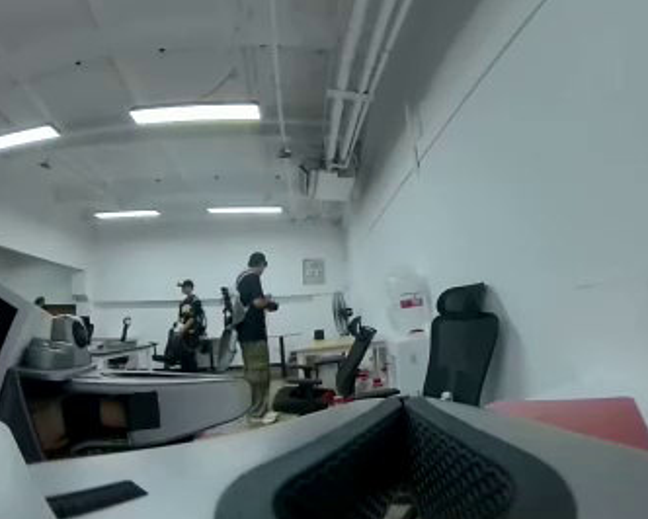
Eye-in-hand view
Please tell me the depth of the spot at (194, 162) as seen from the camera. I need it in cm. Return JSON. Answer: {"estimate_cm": 436.2}
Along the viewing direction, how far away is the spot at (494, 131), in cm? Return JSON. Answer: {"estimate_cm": 113.0}
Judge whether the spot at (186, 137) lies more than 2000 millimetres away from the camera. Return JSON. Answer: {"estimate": true}
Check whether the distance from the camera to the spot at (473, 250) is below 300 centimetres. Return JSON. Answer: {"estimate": true}
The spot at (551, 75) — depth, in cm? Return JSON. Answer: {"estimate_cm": 75.1}
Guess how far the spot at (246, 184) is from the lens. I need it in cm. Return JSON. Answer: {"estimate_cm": 495.9}
